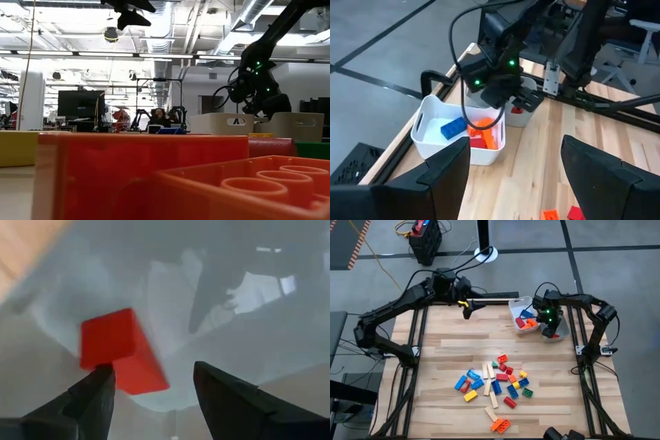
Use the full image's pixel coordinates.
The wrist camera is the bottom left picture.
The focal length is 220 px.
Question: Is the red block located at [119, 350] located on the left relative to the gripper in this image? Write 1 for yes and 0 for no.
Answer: 1

